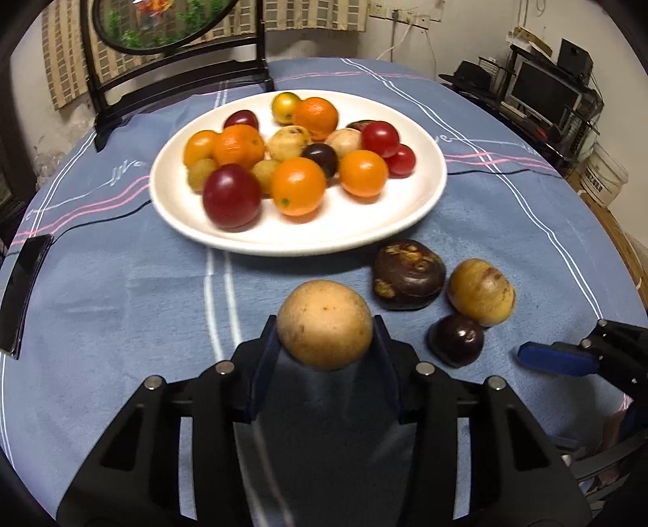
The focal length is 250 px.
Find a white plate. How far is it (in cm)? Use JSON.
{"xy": [421, 210], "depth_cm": 14.1}
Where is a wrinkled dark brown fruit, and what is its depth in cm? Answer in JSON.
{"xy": [408, 274], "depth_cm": 12.7}
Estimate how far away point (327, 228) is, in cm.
16.8
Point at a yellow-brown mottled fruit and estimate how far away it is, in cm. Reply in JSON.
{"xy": [481, 291], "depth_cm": 11.0}
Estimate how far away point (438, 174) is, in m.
0.174
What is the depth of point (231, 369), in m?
0.075
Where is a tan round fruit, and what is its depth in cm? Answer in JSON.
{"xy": [324, 324], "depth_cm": 10.0}
